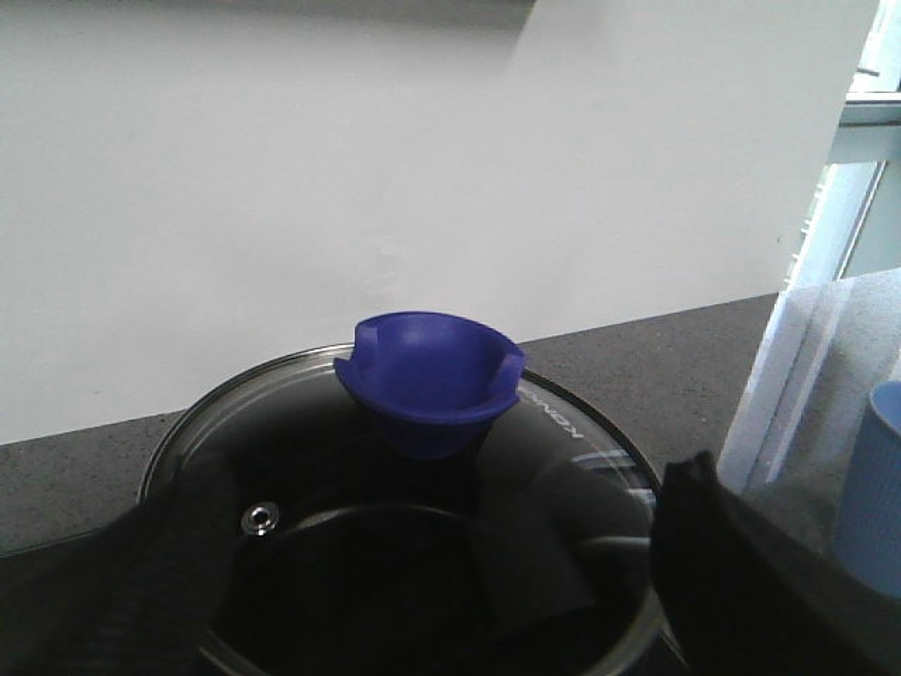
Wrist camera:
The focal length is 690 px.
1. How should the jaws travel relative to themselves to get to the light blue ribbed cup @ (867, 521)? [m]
0.240 meters to the right; 0.180 meters down; 0.230 meters forward.
